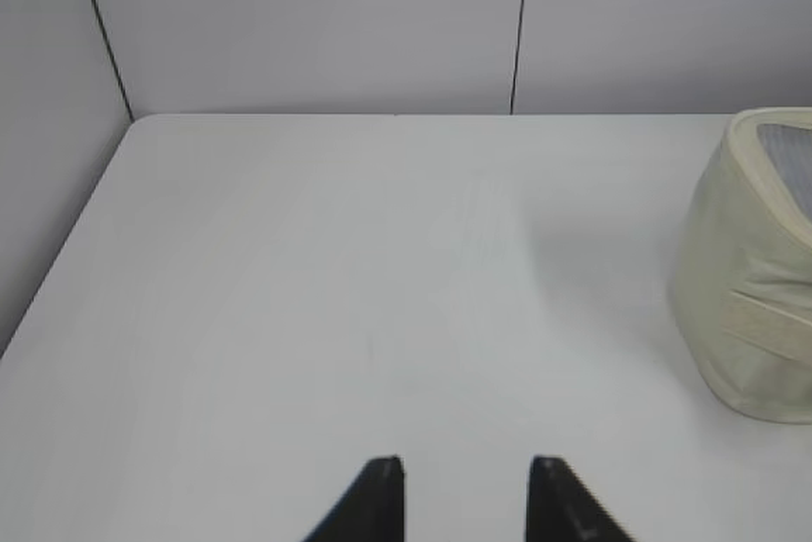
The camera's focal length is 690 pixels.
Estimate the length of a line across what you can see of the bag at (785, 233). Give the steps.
Actual size ≈ 18.0 cm
Edge pixels: (785, 109), (785, 421)
Apparent size = 421 − 109 = 312 px
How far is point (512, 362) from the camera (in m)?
0.446
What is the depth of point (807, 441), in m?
0.411
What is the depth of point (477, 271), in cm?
50.6
